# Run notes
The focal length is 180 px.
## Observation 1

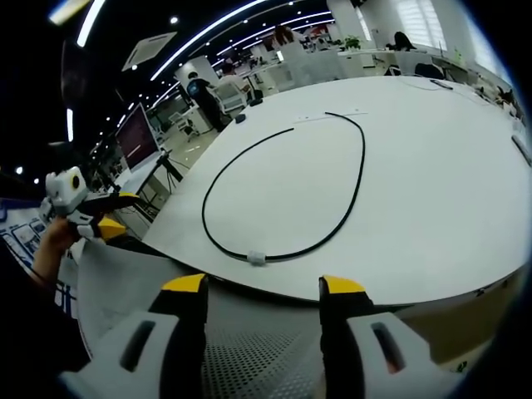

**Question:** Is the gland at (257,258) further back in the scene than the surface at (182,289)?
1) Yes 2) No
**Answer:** 1) Yes

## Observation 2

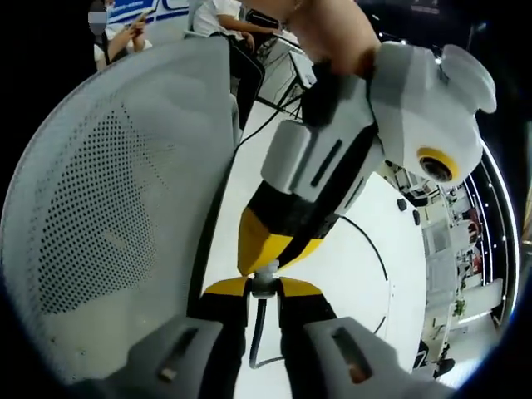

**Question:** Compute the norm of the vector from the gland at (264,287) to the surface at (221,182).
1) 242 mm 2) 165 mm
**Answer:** 1) 242 mm

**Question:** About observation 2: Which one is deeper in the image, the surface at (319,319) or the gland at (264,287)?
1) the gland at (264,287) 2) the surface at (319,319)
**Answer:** 1) the gland at (264,287)

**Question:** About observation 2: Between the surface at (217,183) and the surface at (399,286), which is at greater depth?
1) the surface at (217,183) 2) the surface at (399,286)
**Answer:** 2) the surface at (399,286)

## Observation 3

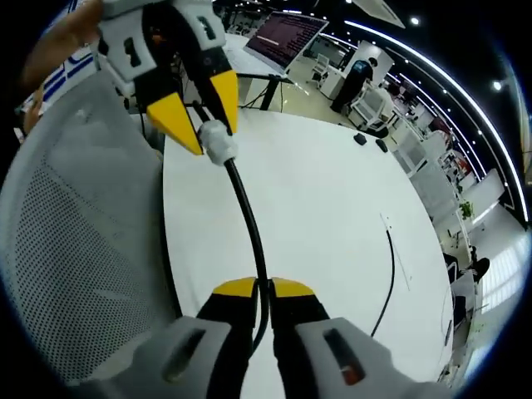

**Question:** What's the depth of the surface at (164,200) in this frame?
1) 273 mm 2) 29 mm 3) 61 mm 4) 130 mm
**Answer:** 1) 273 mm

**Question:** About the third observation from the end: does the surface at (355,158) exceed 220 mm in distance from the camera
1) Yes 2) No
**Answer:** 1) Yes

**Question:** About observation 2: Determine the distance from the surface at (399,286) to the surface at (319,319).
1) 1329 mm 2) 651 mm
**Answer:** 2) 651 mm

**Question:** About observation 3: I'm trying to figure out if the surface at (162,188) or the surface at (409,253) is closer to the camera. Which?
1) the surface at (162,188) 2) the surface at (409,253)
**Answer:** 1) the surface at (162,188)

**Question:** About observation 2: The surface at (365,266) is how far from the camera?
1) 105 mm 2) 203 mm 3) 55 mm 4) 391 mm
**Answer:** 4) 391 mm

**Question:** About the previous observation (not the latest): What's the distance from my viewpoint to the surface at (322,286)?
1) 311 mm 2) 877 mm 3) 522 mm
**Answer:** 1) 311 mm

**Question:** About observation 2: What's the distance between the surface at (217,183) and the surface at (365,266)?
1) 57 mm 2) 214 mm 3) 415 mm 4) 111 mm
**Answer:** 3) 415 mm

